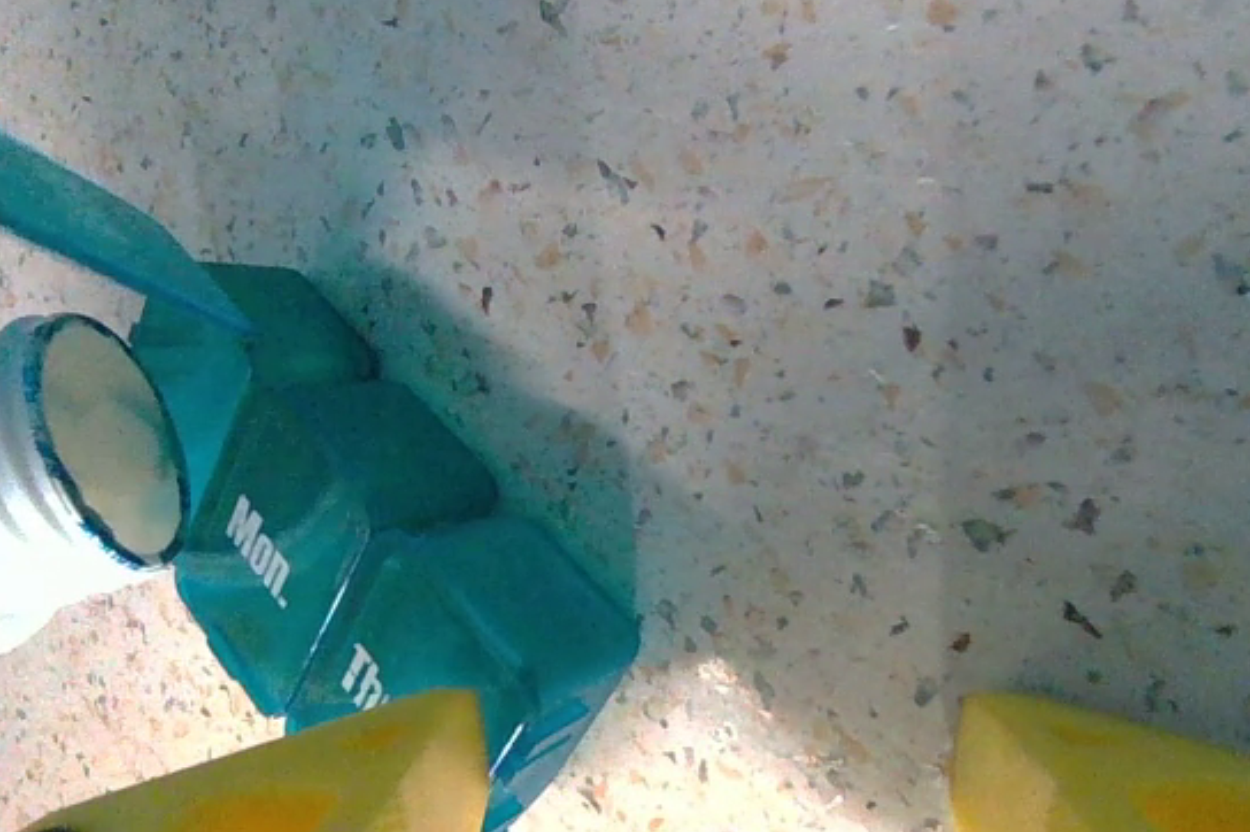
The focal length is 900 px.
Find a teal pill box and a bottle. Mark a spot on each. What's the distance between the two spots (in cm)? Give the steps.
Teal pill box: pixel (407, 598), depth ~ 10.6 cm
Bottle: pixel (37, 509), depth ~ 10.2 cm
Offset in the image plane ~ 4.3 cm
Depth offset = 10.6 - 10.2 = 0.4 cm
Straight-line distance = sqrt(offset in the image plane**2 + depth offset**2) = sqrt(4.3**2 + 0.4**2) = 4.3 cm
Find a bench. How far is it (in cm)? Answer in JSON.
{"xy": [1007, 185], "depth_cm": 8.7}
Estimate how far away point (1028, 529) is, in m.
0.089
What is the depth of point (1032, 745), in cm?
7.6
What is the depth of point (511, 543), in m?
0.114
